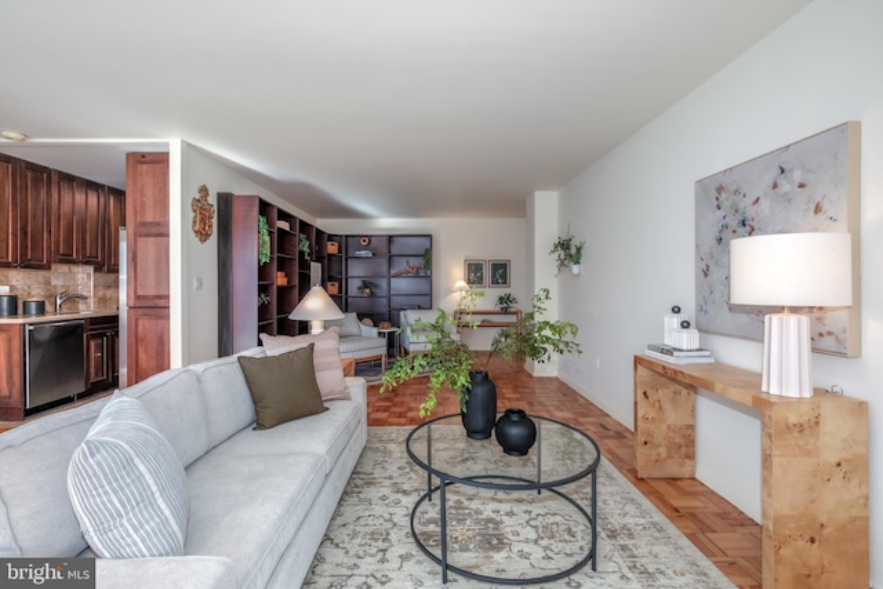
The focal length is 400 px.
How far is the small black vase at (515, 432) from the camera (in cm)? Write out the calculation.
Opposite edges: (515, 408), (515, 456)
Actual size ≈ 22.5 cm
Size in pixels = 456 − 408 = 48 px
Depth = focal length × actual size ÷ size in pixels = 400 × 22.5 ÷ 48 = 187.5 cm
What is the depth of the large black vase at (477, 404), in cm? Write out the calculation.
Opposite edges: (485, 370), (475, 439)
Actual size ≈ 35.2 cm
Size in pixels = √((485 − 475)² + (439 − 370)²) = 70 px
Depth = focal length × actual size ÷ size in pixels = 400 × 35.2 ÷ 70 = 201.1 cm
